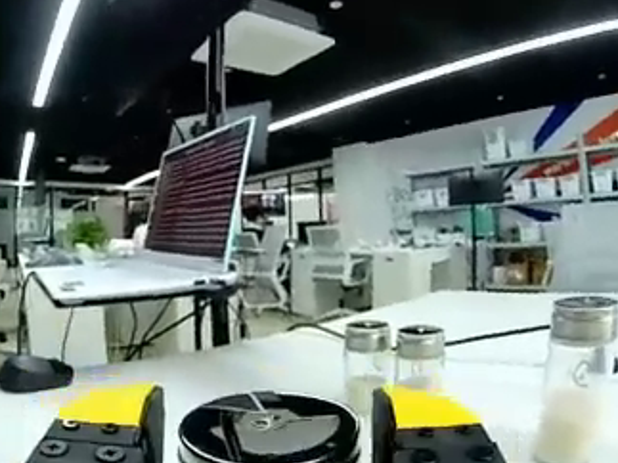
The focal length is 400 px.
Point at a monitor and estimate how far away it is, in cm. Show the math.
Position in the image: (199, 188)
Endpoints: (187, 254), (208, 133)
Apparent size = √((208 − 187)² + (254 − 133)²) = 123 px
Actual size ≈ 21.9 cm
Depth = focal length × actual size / apparent size = 400 × 21.9 / 123 = 71.2 cm
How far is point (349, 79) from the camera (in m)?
4.525
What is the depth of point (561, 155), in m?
3.947
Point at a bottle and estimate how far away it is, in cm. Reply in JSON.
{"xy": [582, 322], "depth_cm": 19.5}
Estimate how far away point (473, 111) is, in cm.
492.0
